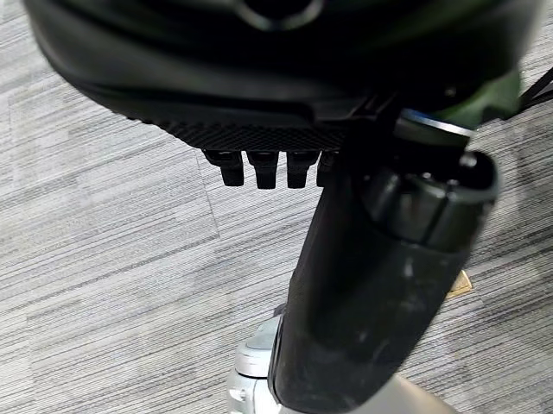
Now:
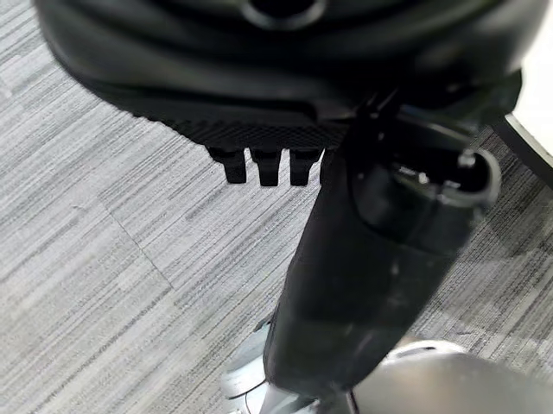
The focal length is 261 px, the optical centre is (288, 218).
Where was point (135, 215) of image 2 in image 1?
hidden
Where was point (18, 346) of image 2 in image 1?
[76, 230]
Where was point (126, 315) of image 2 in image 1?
[171, 243]
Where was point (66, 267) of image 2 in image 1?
[139, 180]
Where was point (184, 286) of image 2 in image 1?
[229, 240]
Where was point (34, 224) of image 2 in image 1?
[128, 133]
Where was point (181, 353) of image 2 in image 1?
[203, 299]
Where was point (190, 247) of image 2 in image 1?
[248, 206]
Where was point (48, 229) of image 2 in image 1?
[138, 142]
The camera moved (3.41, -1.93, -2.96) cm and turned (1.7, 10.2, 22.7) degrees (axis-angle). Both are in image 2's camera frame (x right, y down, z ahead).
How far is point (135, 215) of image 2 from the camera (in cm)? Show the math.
Match in image 1: hidden, so can't triangulate
Depth ≈ 64.3 cm
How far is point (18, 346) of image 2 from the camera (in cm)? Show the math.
Match in image 1: (76, 230)
Lens distortion: small
Corrected for the turn = (76, 230) rotated by (-1.7, -10.2, -22.7) degrees = (13, 347)
Parallax in x = 13 - 18 = -5 px, too small to triangulate
Depth ≈ 57.4 cm
